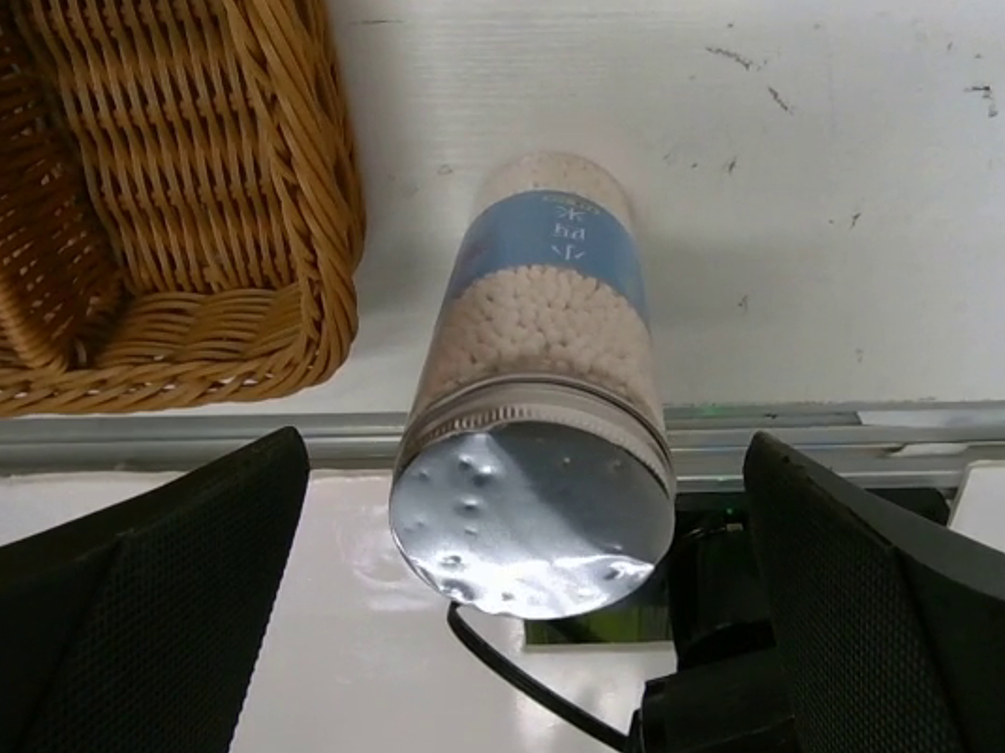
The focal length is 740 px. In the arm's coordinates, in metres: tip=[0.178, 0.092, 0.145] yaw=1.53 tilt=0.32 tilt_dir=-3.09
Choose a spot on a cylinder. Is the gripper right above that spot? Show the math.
Cylinder: at (536, 485)
Where the gripper would land: (523, 446)
Offset right in the picture ≈ 0.003 m
Offset up in the picture ≈ 0.000 m
Picture right, in the arm's axes = (cos(yaw), sin(yaw)) = (cos(1.53), sin(1.53)) = (0.041, 0.999)
Picture up, in the arm's axes = (-sin(yaw), cos(yaw)) = (-0.999, 0.041)
Move = offset right * picture right + offset up * picture up = 0.003 * (0.041, 0.999) + 0.000 * (-0.999, 0.041) = (0.000, 0.003) m
Goal = tip + move = (0.178, 0.092) + (0.000, 0.003) = (0.178, 0.095) m
Length of the move = sqrt(0.000^2 + 0.003^2) = 0.003 m
Lined up (within 0.02 m)? 0.003 < 0.02, so yes
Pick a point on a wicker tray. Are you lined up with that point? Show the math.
Wicker tray: at (160, 226)
Where the gripper would land: (523, 446)
Offset right in the picture ≈ -0.140 m
Offset up in the picture ≈ -0.007 m (measured parallel to the ground, though from here the point appears above the landing spot)
Picture right, in the arm's axes = (cos(yaw), sin(yaw)) = (cos(1.53), sin(1.53)) = (0.041, 0.999)
Picture up, in the arm's axes = (-sin(yaw), cos(yaw)) = (-0.999, 0.041)
Move = offset right * picture right + offset up * picture up = -0.140 * (0.041, 0.999) + (-0.007) * (-0.999, 0.041) = (0.001, -0.140) m
Goal = tip + move = (0.178, 0.092) + (0.001, -0.140) = (0.179, -0.048) m
Length of the move = sqrt(0.001^2 + (-0.140)^2) = 0.140 m
Lined up (within 0.02 m)? 0.140 >= 0.02, so no
